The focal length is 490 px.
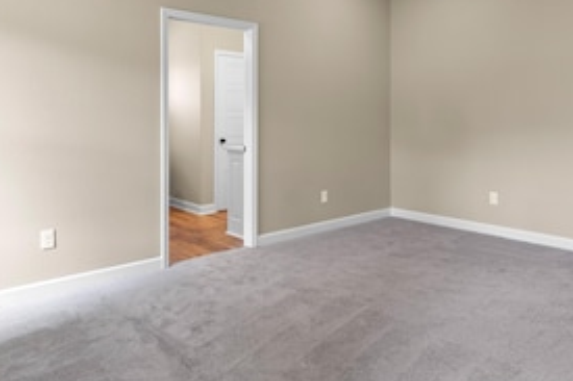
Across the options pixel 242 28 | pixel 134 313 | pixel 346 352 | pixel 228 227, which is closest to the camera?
pixel 346 352

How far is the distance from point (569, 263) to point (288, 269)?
7.58 feet

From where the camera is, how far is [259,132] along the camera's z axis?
4515mm

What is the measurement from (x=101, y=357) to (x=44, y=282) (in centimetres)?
108

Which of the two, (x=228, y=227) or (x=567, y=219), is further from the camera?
(x=228, y=227)

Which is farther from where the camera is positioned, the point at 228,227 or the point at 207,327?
the point at 228,227

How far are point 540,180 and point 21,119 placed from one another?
4369mm

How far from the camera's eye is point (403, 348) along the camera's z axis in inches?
105

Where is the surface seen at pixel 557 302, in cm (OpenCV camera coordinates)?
(177, 70, 322)

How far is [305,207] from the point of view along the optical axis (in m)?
4.99

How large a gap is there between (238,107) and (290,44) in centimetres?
166

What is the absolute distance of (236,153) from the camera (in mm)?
5118

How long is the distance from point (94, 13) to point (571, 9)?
4.05m

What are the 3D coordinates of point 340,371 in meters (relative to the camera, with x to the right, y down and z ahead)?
(0.27, 0.83, 2.46)

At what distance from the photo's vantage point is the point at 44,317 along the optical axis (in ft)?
10.3

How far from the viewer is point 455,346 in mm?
2678

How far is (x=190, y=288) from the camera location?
3.61m

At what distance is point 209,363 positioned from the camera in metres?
2.58

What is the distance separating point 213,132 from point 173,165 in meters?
1.08

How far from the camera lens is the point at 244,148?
4.65 m

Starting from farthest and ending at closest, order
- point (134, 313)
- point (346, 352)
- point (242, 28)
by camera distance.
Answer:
point (242, 28) > point (134, 313) > point (346, 352)

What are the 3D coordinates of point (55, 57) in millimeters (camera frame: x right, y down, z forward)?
(-1578, -941, 3310)
